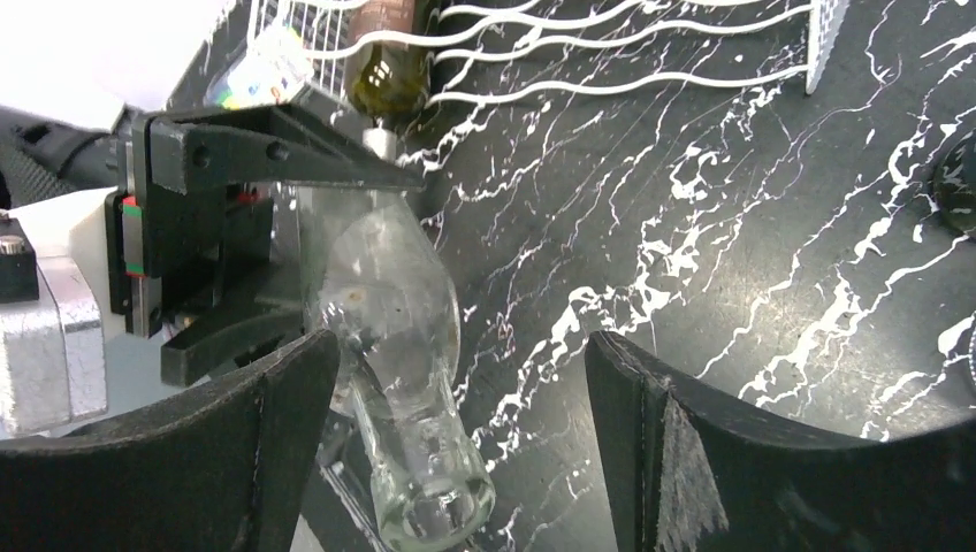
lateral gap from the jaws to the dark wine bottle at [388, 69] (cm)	left by 7.0
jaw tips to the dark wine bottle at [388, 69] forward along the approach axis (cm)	31.3
